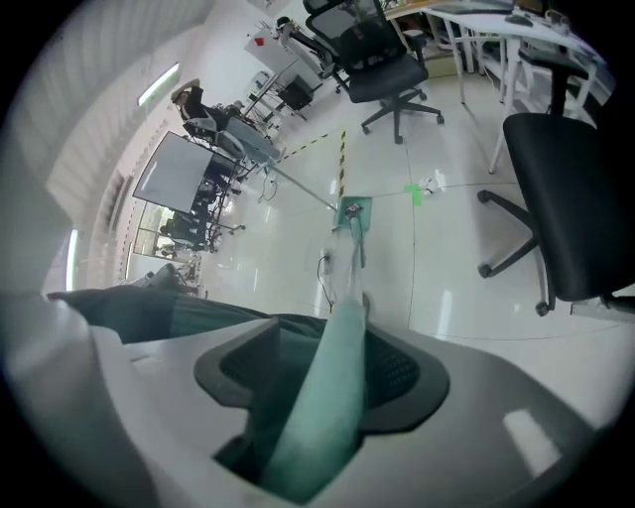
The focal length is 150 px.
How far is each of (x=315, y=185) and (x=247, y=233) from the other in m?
1.376

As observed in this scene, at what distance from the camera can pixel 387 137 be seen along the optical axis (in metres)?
0.979

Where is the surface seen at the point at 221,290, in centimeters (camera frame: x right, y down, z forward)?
(-188.7, 76.3, 252.6)

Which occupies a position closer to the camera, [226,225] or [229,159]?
[229,159]

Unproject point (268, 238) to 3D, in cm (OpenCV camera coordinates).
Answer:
(-61.3, -14.3, 172.0)

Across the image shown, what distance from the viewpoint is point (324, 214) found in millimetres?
1229

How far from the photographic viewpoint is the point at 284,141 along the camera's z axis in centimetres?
215.7

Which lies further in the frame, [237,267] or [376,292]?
[237,267]

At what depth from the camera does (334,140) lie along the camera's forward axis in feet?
4.472

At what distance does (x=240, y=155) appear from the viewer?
1725 mm

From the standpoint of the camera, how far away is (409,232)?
2.585 ft

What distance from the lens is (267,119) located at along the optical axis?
299.8 cm

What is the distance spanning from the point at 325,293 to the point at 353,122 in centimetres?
167.4

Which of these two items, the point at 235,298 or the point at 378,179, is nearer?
the point at 378,179

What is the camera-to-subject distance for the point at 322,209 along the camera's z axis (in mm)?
1254

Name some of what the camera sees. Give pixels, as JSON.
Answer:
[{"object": "broom handle", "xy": [335, 377]}]

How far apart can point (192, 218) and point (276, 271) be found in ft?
11.638

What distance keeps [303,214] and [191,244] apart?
10.573 feet
